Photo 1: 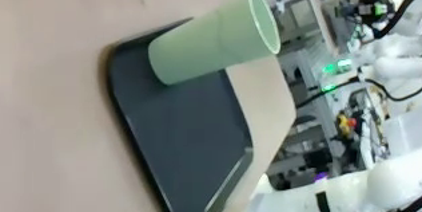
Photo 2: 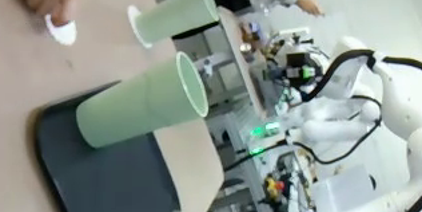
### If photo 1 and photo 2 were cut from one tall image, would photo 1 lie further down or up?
down

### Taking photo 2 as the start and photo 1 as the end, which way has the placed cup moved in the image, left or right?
right

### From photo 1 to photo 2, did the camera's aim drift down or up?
up

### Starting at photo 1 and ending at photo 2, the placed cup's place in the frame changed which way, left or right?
left

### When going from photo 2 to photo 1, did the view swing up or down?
down

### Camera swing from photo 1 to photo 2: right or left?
right

